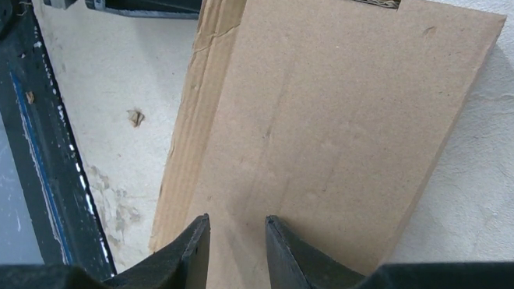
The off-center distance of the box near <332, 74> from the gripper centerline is 3.5 centimetres to the right.
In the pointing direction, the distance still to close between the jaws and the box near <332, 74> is 2.3 centimetres.
